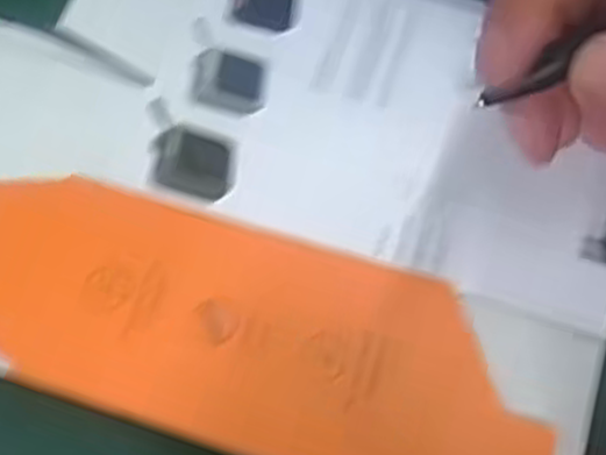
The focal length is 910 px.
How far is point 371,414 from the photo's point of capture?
24.9cm

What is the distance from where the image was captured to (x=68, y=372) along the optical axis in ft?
0.84

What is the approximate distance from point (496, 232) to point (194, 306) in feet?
0.29

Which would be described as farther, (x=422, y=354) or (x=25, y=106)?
(x=25, y=106)

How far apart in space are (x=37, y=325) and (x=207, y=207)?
0.06m

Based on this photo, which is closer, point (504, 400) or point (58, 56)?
point (504, 400)

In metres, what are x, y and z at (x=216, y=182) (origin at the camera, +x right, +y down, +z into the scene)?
(-0.026, -0.014, 0.274)

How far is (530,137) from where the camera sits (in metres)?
0.23

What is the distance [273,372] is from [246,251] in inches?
1.41

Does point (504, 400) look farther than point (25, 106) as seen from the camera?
No

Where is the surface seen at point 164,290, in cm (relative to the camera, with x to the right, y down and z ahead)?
(-3.9, 1.8, 26.2)

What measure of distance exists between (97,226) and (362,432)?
97mm

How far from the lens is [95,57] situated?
0.970ft

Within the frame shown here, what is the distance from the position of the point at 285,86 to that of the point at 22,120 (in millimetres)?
83

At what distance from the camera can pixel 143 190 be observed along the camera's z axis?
274 millimetres

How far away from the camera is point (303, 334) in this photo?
0.843 feet

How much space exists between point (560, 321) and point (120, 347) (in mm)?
123

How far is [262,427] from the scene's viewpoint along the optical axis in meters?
0.25

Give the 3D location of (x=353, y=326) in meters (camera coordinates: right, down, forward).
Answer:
(0.014, 0.027, 0.258)

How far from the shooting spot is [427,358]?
25.5 cm

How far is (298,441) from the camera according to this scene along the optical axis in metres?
0.25
